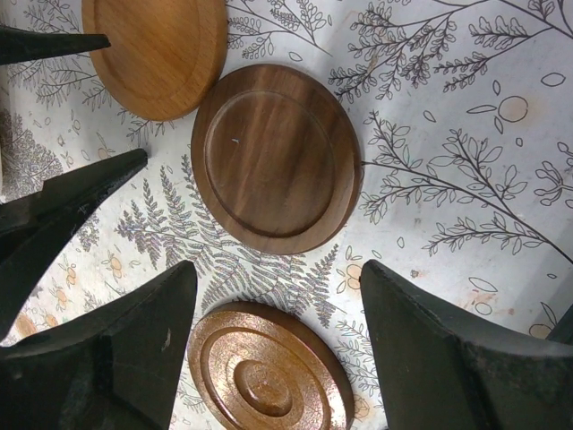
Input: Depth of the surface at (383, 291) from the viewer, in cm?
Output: 11.7
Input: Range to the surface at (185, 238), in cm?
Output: 23.2
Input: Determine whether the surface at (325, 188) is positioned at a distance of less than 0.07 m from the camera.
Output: no
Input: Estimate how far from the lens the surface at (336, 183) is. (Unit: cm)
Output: 16.8
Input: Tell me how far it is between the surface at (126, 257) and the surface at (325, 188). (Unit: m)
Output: 0.164
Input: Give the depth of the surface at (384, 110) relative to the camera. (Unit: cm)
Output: 15.6
